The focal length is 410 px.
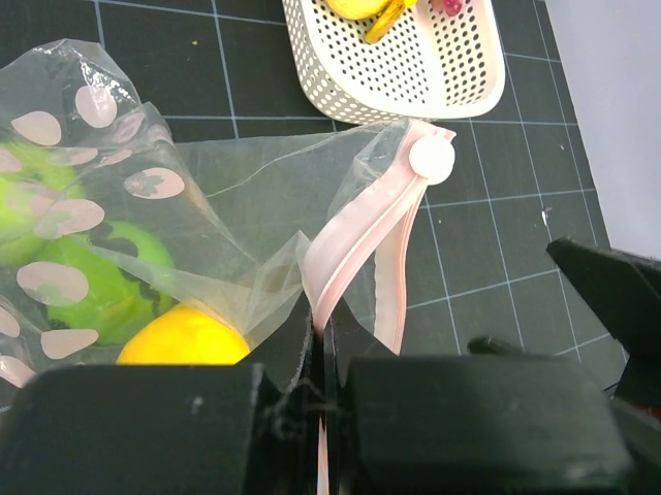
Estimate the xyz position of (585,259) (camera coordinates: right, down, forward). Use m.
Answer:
(0.135, 0.005, 0.215)

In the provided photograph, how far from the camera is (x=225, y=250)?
34.9cm

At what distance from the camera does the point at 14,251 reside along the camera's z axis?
26.3 cm

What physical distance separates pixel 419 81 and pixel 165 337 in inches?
16.86

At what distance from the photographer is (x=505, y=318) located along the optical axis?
0.50 m

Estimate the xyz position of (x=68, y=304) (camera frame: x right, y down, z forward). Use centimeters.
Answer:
(-18.0, 3.8, 27.5)

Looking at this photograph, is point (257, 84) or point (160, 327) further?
point (257, 84)

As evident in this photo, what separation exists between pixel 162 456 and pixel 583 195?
71.9 centimetres

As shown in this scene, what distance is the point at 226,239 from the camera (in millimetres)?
352

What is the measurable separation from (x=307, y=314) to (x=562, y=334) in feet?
1.77

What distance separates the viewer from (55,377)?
0.110ft

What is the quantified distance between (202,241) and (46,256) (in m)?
0.11

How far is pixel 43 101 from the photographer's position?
0.30m

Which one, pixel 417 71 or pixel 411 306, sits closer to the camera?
pixel 411 306

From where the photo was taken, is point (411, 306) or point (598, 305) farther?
point (411, 306)

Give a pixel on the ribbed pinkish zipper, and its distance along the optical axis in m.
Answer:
(356, 242), 0.114 m

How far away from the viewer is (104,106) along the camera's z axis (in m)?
0.32

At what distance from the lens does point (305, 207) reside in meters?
0.40
